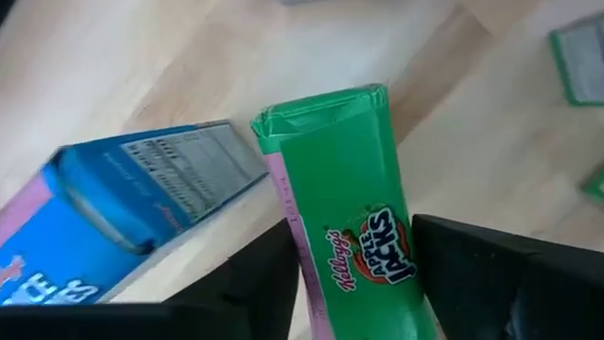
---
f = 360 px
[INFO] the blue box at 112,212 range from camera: 10.2 centimeters
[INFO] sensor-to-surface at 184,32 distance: 21.2 centimeters
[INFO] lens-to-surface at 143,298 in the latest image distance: 25.4 centimeters
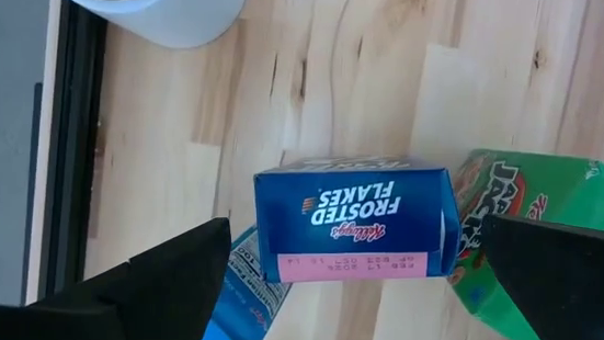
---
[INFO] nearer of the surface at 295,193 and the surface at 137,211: The surface at 295,193
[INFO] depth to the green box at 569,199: 12.2 centimeters
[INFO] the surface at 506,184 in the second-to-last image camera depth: 19.9 centimeters
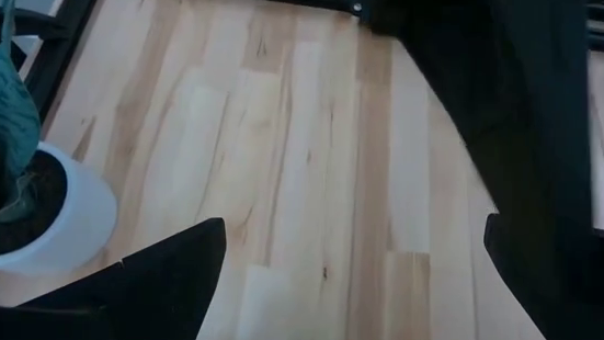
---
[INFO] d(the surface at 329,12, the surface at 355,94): 12.3 centimeters
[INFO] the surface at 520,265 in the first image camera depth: 5.8 centimeters
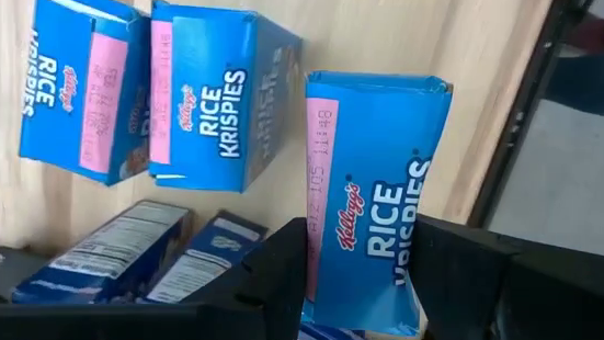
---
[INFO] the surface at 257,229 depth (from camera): 28.2 centimeters
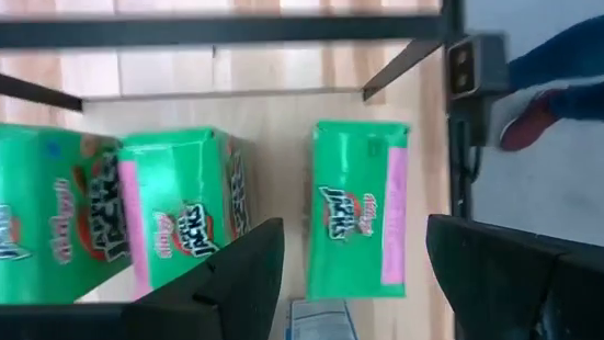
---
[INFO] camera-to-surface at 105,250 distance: 18.0 centimeters
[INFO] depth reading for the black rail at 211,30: 11.6 centimeters
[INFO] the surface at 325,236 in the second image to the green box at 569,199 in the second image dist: 8.9 centimeters
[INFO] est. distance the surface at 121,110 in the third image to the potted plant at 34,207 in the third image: 14.7 centimeters
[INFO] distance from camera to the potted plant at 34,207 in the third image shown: 26.8 centimeters
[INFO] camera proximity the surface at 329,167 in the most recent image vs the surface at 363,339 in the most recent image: The surface at 329,167 in the most recent image
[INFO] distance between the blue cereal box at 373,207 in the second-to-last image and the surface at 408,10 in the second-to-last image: 23.5 centimeters
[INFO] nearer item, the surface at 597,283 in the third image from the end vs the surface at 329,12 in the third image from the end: The surface at 597,283 in the third image from the end
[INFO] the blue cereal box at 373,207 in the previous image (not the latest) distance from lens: 8.9 centimeters
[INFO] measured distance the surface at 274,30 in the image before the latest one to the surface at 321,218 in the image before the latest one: 11.2 centimeters
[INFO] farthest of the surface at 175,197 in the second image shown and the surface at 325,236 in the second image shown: The surface at 175,197 in the second image shown
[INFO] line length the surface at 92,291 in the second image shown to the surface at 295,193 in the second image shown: 7.5 centimeters
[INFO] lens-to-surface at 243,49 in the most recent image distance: 30.0 centimeters
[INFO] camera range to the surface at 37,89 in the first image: 23.4 centimeters
